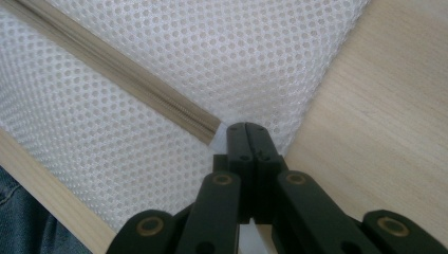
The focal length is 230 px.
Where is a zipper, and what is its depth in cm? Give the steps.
Location: (36, 12)
Endpoints: (103, 74), (119, 51)
Apparent size = sqrt((119 - 103)^2 + (74 - 51)^2) = 28 px
Physical size: about 1.5 cm
Distance = focal length * physical size / apparent size = 230 * 1.5 / 28 = 12.3 cm
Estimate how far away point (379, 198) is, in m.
0.103
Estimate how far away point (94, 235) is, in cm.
12.6
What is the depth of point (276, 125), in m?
0.111
